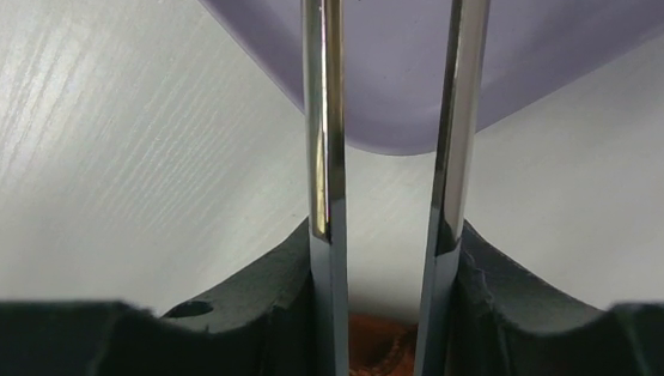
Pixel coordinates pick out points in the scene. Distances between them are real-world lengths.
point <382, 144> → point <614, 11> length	0.078m.
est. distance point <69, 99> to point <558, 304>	0.182m.
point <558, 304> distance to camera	0.074m.
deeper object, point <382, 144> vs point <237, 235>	Point <237, 235>.
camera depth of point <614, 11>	0.130m.
